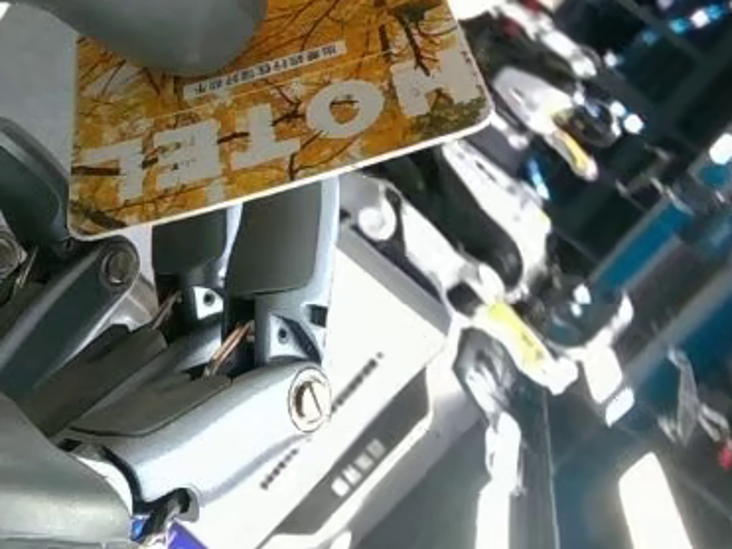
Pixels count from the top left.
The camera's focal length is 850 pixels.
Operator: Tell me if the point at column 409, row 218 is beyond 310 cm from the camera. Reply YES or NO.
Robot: NO
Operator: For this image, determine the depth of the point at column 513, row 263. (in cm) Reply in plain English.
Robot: From the lens, the point at column 513, row 263 is about 209 cm away.
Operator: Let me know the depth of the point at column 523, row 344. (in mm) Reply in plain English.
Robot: Along the camera's viewing axis, the point at column 523, row 344 is 2211 mm out.
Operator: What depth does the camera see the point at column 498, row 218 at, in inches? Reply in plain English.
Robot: The depth of the point at column 498, row 218 is 83 in.
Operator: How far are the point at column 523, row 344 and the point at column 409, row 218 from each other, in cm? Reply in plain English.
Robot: distance from the point at column 523, row 344 to the point at column 409, row 218 is roughly 48 cm
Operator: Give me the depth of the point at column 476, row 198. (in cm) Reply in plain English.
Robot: From the lens, the point at column 476, row 198 is about 210 cm away.
